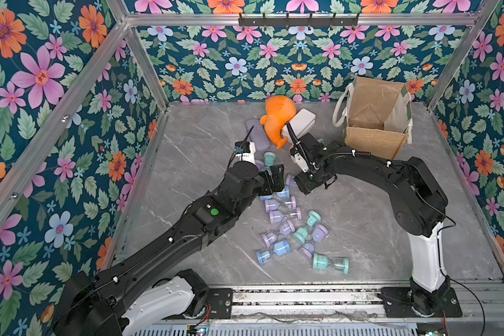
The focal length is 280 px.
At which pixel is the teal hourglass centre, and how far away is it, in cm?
(314, 217), 88.3 cm
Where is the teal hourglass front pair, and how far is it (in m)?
(319, 261), 0.789 m
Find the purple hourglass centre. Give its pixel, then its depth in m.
(269, 238), 0.834 m
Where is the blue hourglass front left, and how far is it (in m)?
(261, 256), 0.800 m
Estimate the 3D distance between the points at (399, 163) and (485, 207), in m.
0.627
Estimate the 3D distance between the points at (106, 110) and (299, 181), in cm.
65.9
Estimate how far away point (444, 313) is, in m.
0.734
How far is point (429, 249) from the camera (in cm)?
57.4
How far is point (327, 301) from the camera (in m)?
0.765
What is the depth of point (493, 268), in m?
0.813
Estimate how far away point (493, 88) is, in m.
0.914
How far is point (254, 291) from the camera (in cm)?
78.3
